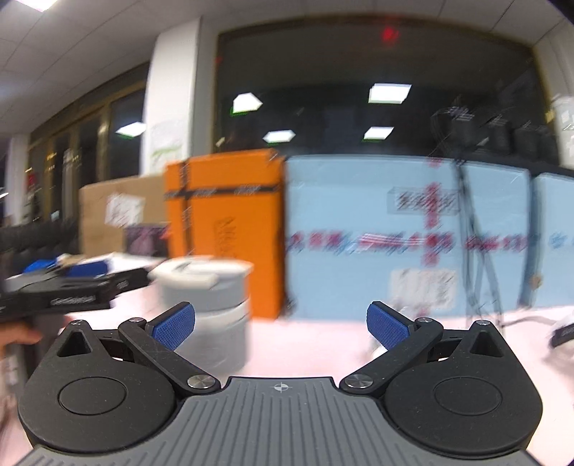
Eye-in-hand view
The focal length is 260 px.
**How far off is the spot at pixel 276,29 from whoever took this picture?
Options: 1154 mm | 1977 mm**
1977 mm

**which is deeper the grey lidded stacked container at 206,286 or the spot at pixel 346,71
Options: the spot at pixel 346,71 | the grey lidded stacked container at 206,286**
the spot at pixel 346,71

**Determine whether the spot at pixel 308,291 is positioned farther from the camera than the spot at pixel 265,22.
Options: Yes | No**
No

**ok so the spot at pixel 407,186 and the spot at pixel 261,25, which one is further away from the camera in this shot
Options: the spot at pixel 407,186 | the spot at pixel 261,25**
the spot at pixel 261,25

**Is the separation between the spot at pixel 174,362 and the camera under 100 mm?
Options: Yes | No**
Yes

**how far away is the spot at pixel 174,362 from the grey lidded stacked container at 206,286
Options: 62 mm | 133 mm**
133 mm

